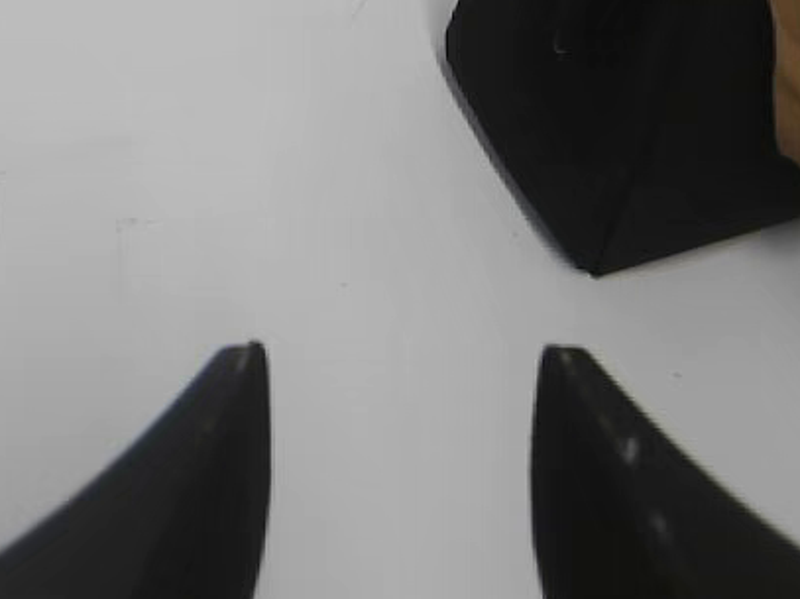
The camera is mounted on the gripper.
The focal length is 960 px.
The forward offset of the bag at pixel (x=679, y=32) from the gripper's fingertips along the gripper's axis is 24.0cm.
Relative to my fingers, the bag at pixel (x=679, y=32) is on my right.
